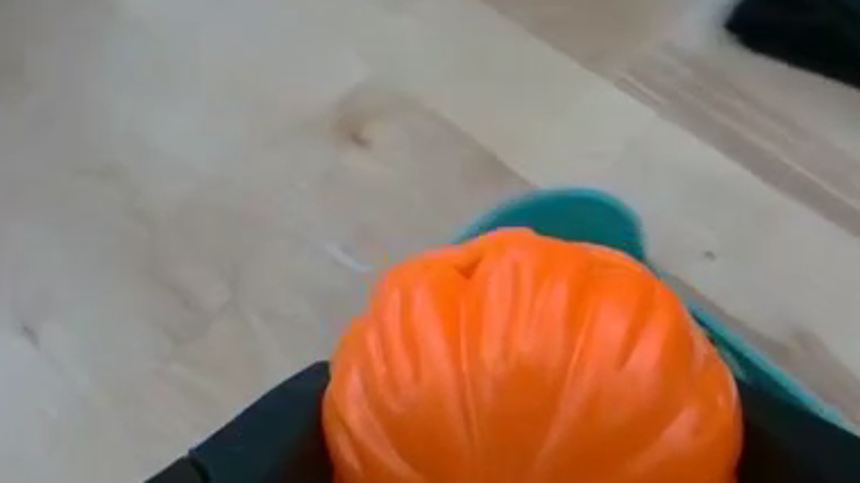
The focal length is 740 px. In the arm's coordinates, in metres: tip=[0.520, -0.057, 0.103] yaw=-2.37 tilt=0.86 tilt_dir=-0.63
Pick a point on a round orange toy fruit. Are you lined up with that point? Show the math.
Round orange toy fruit: pixel (534, 422)
Going straight down, the gripper lands at: (534, 407)
Gap right in the image ≈ 0.003 m
Gap up in the image ≈ -0.013 m
Image right, in the arm's axes = (cos(yaw), sin(yaw)) = (cos(-2.37), sin(-2.37)) = (-0.717, -0.697)
Image up, in the arm's axes = (-sin(yaw), cos(yaw)) = (0.697, -0.717)
Move = gap right × image right + gap up × image up = 0.003 × (-0.717, -0.697) + (-0.013) × (0.697, -0.717) = (-0.011, 0.007) m
Goal = tip + move = (0.520, -0.057) + (-0.011, 0.007) = (0.509, -0.050) m
Distance to move = √((-0.011)² + 0.007²) = 0.013 m
Lined up (within 0.02 m)? 0.013 < 0.02, so yes
